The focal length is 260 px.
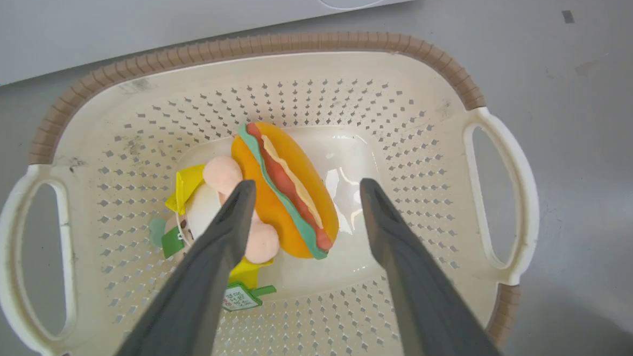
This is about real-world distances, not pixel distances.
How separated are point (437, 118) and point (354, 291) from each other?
0.202 metres

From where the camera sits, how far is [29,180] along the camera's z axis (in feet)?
0.497

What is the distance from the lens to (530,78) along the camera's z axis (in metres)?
0.349

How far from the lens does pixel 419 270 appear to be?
6.6cm

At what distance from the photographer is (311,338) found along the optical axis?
228 millimetres

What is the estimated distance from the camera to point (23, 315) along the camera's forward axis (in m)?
0.139

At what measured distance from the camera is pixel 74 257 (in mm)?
178

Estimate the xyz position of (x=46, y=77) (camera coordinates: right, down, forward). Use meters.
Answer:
(-0.339, -0.126, 0.305)

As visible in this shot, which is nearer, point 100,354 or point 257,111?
point 100,354

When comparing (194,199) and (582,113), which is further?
(582,113)

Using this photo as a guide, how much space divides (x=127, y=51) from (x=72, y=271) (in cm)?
23.7

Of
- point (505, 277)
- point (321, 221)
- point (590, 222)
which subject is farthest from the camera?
point (590, 222)

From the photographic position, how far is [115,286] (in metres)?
0.208

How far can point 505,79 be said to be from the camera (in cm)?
34.7

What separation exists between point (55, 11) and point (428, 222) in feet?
1.228

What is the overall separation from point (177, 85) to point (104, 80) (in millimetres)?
45

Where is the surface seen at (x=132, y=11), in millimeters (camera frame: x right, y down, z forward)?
(-169, -153, 228)

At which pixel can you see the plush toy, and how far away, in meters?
(286, 194), 0.231 meters
